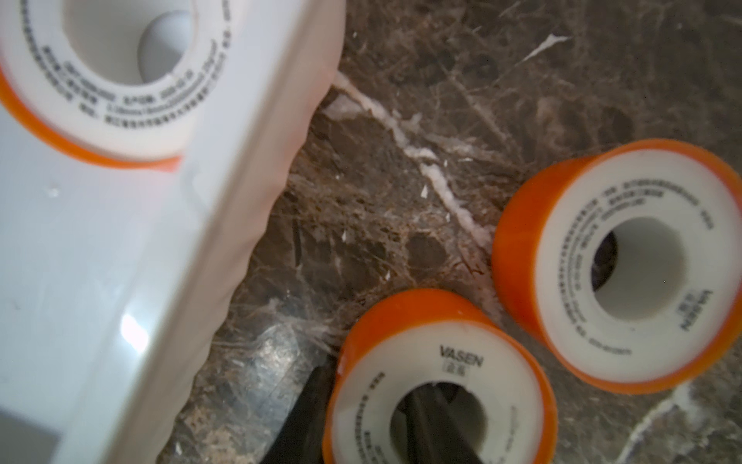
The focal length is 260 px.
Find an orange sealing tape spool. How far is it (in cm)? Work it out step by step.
Location: (637, 329)
Opposite edges: (616, 148), (616, 392)
Size in the image = 392 − 148 = 244 px
True size ≈ 7.1 cm
Depth = focal length × true size ÷ size in the image = 260 × 7.1 ÷ 244 = 7.6 cm
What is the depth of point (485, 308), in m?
0.10
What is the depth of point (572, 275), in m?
0.08
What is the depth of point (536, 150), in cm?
9.8
